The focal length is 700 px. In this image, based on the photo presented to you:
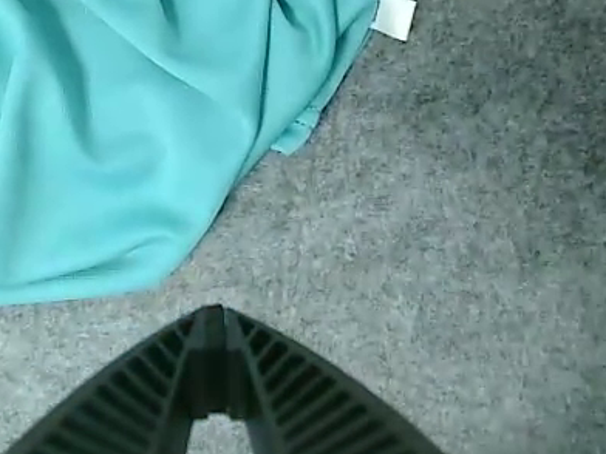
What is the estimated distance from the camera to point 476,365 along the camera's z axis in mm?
243

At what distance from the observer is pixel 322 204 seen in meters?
0.236

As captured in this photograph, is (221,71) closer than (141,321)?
Yes

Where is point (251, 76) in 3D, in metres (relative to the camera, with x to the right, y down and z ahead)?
(-0.016, -0.046, 0.210)

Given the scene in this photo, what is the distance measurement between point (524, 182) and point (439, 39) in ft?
0.178

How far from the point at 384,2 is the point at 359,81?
0.084ft

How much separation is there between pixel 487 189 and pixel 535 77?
0.038 m

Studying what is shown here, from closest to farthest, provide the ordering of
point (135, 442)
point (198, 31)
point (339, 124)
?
1. point (135, 442)
2. point (198, 31)
3. point (339, 124)

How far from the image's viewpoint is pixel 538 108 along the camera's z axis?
22.7 centimetres

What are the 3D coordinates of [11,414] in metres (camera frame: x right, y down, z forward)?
(-0.107, 0.069, 0.255)

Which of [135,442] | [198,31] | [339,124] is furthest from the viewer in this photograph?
[339,124]

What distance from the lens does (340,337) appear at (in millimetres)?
243

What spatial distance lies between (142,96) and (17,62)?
3.9 centimetres

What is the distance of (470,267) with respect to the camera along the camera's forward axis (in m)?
0.237

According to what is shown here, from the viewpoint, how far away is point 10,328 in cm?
25.0

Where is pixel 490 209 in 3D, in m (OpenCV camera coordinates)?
(0.062, -0.006, 0.233)

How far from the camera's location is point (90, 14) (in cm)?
21.4

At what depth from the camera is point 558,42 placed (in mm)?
223

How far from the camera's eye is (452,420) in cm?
24.8

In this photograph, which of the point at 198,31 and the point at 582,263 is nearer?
the point at 198,31

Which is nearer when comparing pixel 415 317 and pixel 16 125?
pixel 16 125

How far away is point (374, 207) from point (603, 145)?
7.5cm

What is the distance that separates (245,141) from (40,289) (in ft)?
0.297
